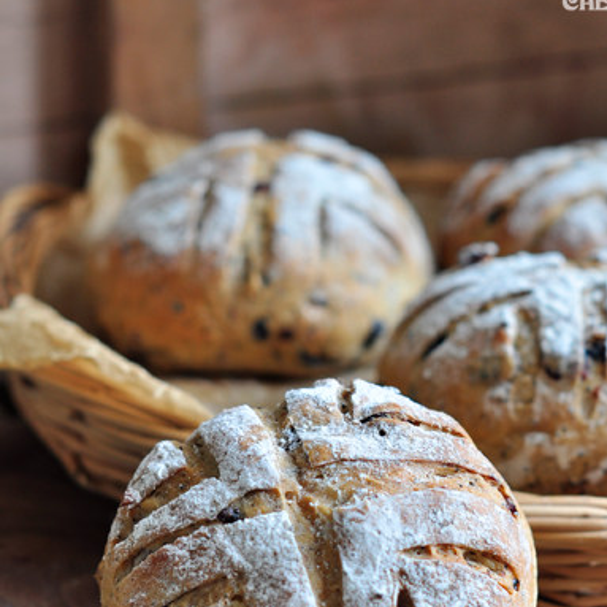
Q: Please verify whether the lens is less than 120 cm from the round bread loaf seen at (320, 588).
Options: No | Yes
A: Yes
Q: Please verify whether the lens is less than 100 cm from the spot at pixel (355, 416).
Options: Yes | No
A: Yes
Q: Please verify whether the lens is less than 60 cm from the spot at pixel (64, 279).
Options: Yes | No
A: No
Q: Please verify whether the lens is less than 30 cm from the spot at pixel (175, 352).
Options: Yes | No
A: No
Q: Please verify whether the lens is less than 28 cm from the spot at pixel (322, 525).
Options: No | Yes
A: No
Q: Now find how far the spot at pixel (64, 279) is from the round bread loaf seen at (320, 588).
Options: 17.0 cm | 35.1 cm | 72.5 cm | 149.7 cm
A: 35.1 cm
